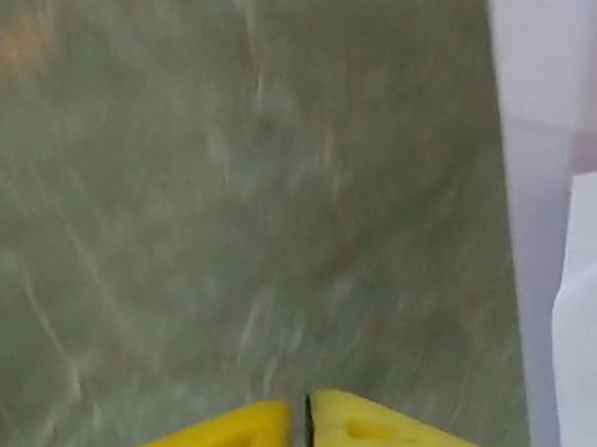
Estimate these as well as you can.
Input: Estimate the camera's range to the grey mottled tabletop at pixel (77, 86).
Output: 16.4 cm
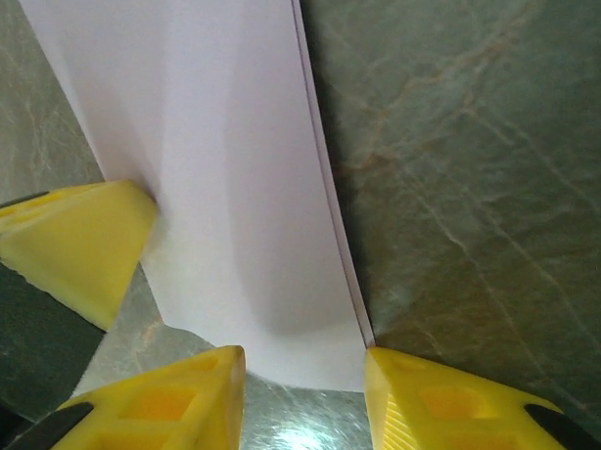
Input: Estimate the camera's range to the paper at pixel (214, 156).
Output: 9.4 cm
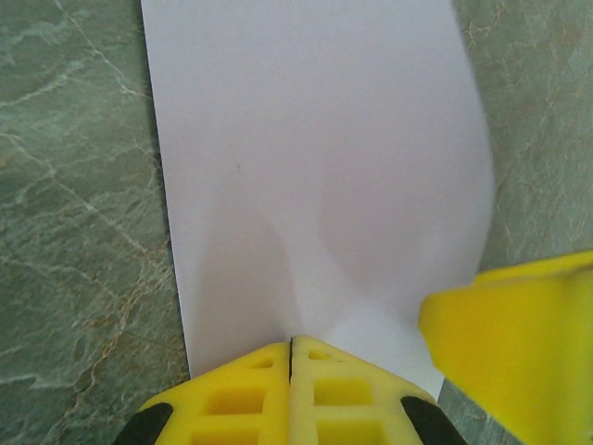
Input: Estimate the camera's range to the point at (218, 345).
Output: 8.3 cm
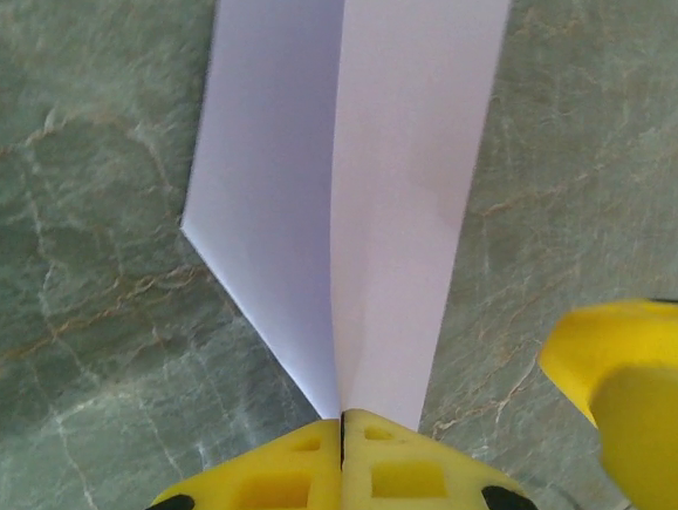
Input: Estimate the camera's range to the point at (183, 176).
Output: 10.3 cm
